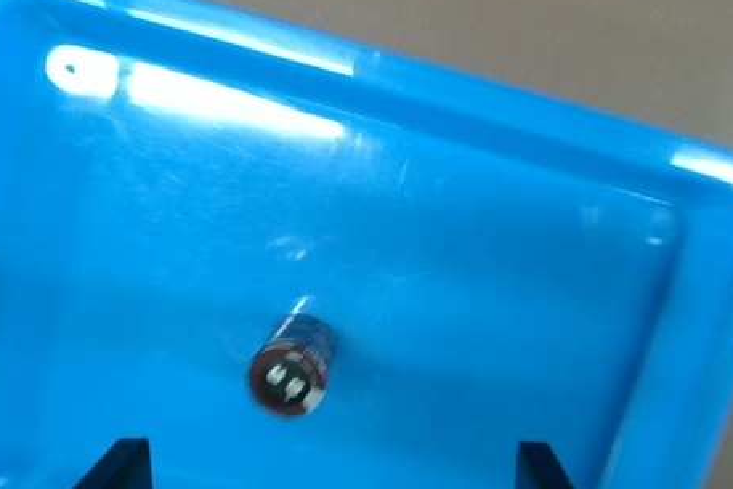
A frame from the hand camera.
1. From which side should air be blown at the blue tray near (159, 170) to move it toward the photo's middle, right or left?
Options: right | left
left
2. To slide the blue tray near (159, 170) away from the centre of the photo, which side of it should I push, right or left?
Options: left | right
right
